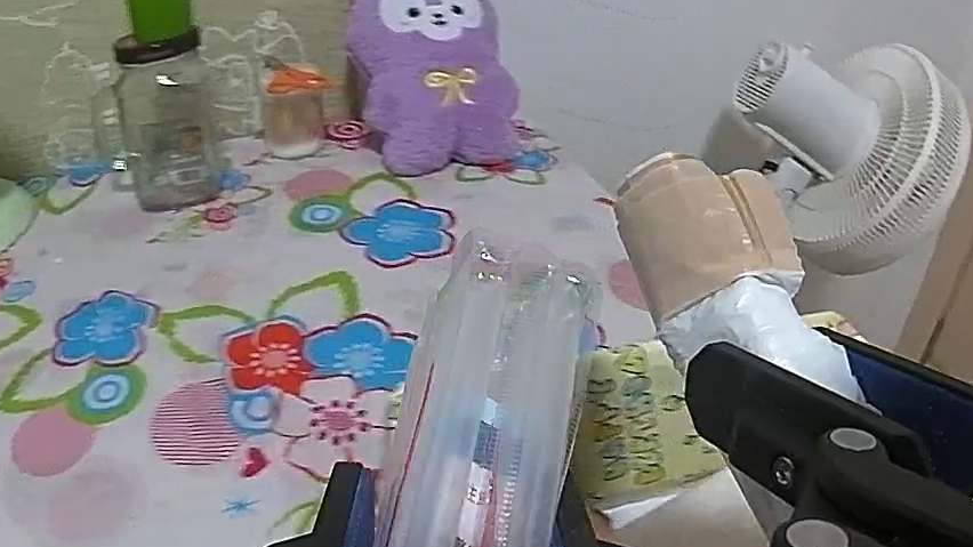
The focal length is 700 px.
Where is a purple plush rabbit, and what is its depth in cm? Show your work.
Position in the image: (440, 65)
Endpoints: (359, 76), (499, 49)
Size in the image = √((499 − 359)² + (76 − 49)²) = 143 px
Actual size ≈ 12.5 cm
Depth = focal length × actual size ÷ size in the image = 700 × 12.5 ÷ 143 = 61.2 cm
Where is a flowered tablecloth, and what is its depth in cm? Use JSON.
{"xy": [6, 419], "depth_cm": 34.9}
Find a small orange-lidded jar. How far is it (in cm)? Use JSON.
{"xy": [294, 111], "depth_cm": 59.2}
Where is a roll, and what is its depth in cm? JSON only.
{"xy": [714, 259], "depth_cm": 13.5}
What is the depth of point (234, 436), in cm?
34.7
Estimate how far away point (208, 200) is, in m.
0.555
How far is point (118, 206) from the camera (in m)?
0.556
